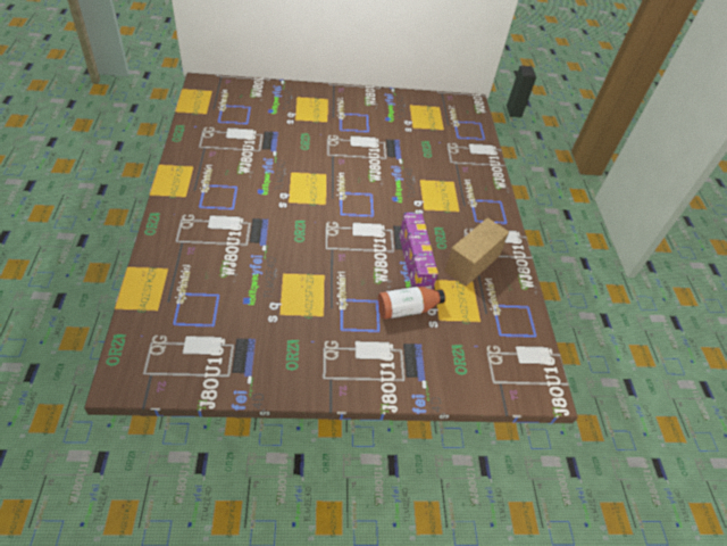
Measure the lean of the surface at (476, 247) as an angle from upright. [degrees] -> 90
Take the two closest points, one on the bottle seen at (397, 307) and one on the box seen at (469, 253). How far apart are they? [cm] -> 7.0
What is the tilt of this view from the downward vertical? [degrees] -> 40
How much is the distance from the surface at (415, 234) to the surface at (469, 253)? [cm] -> 12.3
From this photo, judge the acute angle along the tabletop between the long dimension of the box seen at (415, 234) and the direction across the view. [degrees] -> 83
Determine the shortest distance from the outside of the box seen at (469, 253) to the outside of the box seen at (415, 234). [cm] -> 4.3
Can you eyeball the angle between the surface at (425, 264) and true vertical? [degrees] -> 90
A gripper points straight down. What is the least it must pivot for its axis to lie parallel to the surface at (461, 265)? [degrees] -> 0
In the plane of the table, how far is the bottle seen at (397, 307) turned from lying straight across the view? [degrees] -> 15
